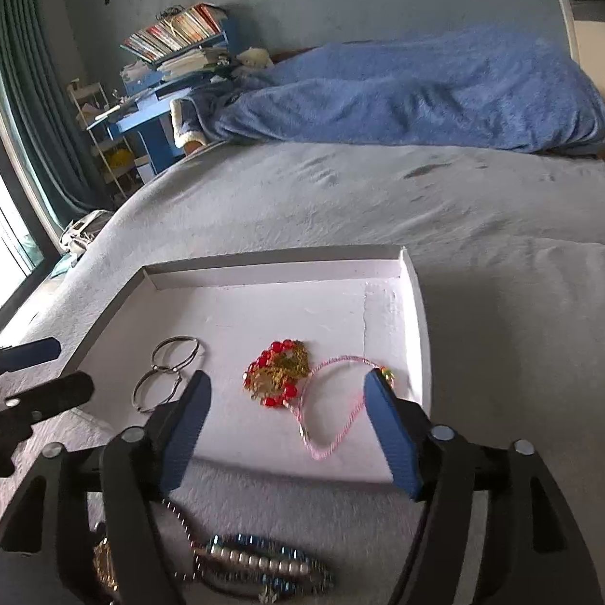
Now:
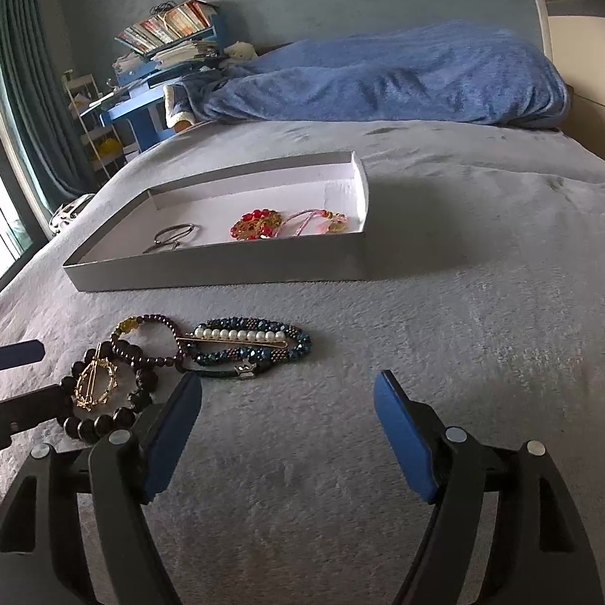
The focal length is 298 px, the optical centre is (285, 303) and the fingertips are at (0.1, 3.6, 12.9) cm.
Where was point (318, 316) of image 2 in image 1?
[348, 546]
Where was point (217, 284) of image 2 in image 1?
[231, 468]
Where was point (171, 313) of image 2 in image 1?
[181, 500]
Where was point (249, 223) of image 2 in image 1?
[266, 370]
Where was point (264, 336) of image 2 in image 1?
[287, 568]
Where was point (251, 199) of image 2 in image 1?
[269, 301]
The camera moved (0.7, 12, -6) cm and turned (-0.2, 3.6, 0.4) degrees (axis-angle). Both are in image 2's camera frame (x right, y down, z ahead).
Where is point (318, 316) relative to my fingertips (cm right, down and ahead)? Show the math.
In image 1: (348, 546)
Lens distortion: too large to triangulate
Depth ≈ 17.9 cm
Right of the camera = (x - centre x) * depth / focal length = (318 - 285) * 17.9 / 298 = 2.0 cm
Down from the camera = (y - centre y) * depth / focal length = (316 - 303) * 17.9 / 298 = 0.8 cm
From the fingertips = (right, down, depth) - fingertips = (2.0, 0.8, 17.9) - (0.1, 3.6, 12.9) = (1.9, -2.8, 5.0) cm
Between the fingers? no
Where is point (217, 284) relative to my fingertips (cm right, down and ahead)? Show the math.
In image 1: (231, 468)
Lens distortion: too large to triangulate
Depth ≈ 22.0 cm
Right of the camera = (x - centre x) * depth / focal length = (217 - 285) * 22.0 / 298 = -5.0 cm
Down from the camera = (y - centre y) * depth / focal length = (284 - 303) * 22.0 / 298 = -1.4 cm
From the fingertips = (right, down, depth) - fingertips = (-5.0, -1.4, 22.0) - (0.1, 3.6, 12.9) = (-5.1, -5.0, 9.1) cm
Between the fingers? no
